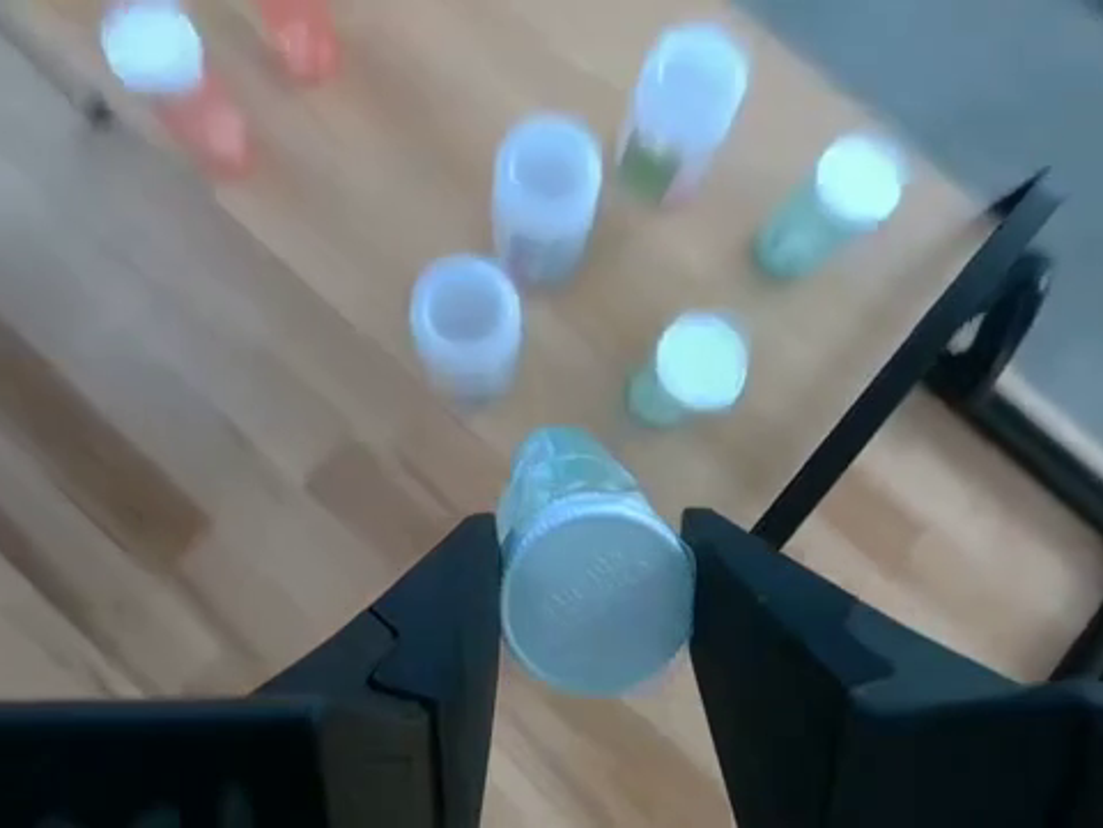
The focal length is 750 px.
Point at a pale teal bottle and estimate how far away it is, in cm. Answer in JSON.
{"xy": [839, 205], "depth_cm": 21.7}
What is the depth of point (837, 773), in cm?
6.1
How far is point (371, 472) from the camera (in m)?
0.404
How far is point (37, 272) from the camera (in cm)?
41.1
